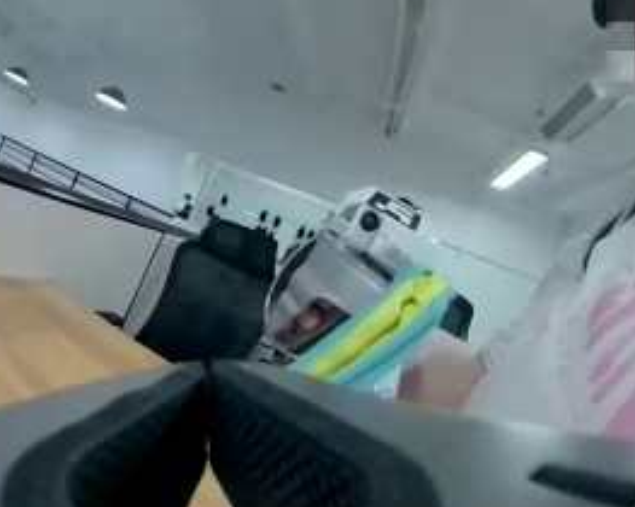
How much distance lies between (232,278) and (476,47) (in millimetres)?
3034

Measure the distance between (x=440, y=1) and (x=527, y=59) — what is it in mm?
990

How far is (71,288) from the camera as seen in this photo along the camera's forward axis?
979mm

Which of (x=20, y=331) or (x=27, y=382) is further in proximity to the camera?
(x=20, y=331)

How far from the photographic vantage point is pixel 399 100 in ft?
13.742

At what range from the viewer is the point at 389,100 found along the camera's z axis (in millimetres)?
4254

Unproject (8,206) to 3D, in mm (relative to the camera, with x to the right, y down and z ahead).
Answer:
(-695, -84, 629)

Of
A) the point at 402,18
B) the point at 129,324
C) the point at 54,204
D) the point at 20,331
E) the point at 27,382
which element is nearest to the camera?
the point at 27,382

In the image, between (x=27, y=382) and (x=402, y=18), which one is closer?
(x=27, y=382)

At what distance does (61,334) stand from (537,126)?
15.069ft

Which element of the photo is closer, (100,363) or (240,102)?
(100,363)

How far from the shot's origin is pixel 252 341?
1448 mm

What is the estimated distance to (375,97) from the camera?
438.8 centimetres

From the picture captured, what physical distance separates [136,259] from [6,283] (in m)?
0.632

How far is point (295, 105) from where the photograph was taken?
4869 millimetres

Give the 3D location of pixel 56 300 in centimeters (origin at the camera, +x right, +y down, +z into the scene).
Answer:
(-64.1, 14.6, 76.9)

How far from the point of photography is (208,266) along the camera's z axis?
1.497 meters

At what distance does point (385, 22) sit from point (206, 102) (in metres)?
2.798

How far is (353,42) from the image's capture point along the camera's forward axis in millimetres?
3488

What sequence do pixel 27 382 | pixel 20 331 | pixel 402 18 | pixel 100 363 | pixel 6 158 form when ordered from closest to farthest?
pixel 27 382, pixel 20 331, pixel 100 363, pixel 402 18, pixel 6 158

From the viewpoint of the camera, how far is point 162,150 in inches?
187.41

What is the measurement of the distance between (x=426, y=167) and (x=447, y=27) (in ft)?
7.554

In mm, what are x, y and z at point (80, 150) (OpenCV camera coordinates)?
(-3404, -1444, 4379)
